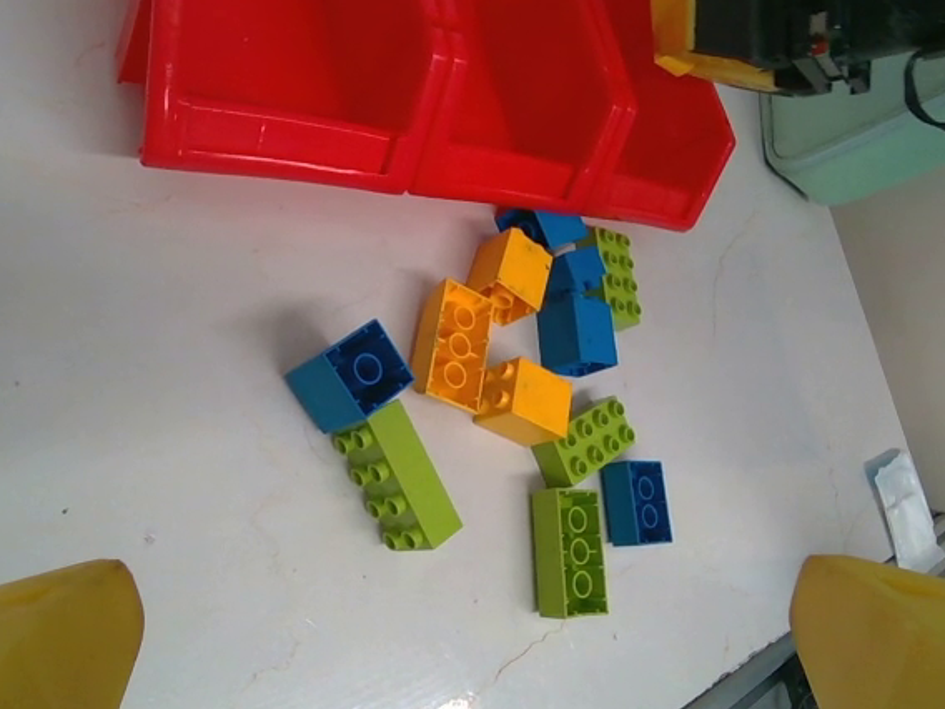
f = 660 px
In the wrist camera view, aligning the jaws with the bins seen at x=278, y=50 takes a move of 0.09 meters left and 0.07 meters up.
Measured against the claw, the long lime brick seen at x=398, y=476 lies left.
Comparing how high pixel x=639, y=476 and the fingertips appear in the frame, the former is higher.
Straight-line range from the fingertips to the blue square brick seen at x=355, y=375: 0.18 meters.
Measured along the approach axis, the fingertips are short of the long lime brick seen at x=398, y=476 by 0.15 meters.
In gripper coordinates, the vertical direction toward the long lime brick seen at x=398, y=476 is down.
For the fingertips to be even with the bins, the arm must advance 0.29 meters.
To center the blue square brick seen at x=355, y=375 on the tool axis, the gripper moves 0.04 meters left and 0.05 meters down.
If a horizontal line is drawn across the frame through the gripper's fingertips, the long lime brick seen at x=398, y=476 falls above it.
